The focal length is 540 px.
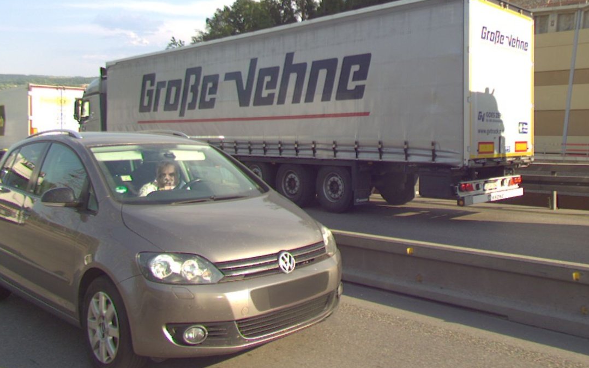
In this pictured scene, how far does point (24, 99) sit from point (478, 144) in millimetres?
21854

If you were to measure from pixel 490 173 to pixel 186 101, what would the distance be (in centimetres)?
833

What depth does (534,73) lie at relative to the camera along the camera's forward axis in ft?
33.4

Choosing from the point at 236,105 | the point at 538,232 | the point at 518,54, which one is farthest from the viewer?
the point at 236,105

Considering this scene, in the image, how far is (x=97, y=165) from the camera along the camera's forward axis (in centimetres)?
613

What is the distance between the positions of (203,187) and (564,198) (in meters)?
9.17

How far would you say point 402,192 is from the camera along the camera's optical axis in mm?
12048

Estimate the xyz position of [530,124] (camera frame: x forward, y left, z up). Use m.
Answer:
(10.16, -4.60, 1.13)

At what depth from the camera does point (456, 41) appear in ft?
28.6

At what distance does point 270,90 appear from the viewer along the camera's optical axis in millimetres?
12400

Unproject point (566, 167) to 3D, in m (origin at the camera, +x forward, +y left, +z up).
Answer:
(10.70, -5.60, 0.31)

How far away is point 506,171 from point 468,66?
264 centimetres

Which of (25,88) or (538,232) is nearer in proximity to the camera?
(538,232)

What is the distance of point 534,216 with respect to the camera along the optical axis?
406 inches

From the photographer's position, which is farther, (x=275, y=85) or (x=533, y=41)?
(x=275, y=85)

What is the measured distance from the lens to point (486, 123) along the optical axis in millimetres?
8886

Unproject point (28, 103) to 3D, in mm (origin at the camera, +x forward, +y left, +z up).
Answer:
(24103, 11153, 3346)

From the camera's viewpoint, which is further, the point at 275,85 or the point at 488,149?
the point at 275,85

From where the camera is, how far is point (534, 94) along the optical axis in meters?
10.2

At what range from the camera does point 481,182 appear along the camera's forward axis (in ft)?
31.0

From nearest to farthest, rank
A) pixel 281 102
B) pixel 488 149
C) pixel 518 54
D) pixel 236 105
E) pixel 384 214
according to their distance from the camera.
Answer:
pixel 488 149 < pixel 518 54 < pixel 384 214 < pixel 281 102 < pixel 236 105

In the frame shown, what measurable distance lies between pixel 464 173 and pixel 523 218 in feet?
5.55

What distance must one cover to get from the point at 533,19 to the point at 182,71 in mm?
9210
